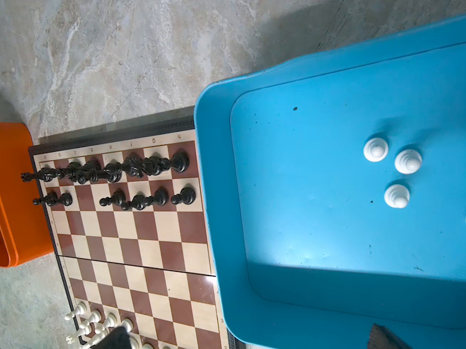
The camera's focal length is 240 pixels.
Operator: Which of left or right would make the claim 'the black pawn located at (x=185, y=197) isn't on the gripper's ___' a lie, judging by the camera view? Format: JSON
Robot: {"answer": "left"}
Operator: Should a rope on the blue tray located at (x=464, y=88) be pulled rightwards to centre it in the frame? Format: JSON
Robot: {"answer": "no"}
